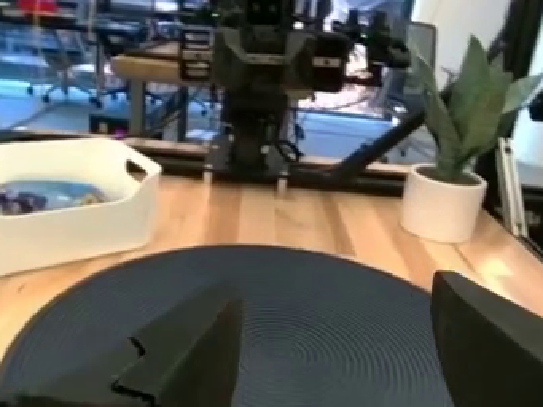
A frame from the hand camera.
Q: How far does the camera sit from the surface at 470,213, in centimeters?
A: 63.2cm
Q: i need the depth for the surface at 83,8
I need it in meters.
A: 4.568m
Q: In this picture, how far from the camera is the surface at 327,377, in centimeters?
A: 36.9cm
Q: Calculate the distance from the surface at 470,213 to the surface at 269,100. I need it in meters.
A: 0.307m
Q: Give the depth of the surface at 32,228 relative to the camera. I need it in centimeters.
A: 45.5cm
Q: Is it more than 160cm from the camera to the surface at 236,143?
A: no
